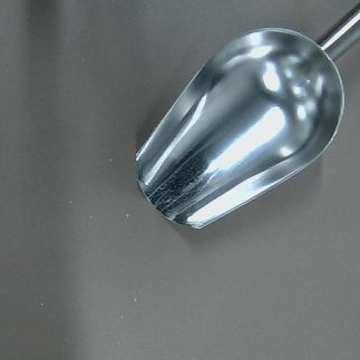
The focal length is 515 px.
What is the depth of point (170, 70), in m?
0.382
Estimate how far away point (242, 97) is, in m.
0.357
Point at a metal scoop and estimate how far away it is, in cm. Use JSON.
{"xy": [242, 127], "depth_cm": 35.9}
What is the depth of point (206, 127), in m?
0.358
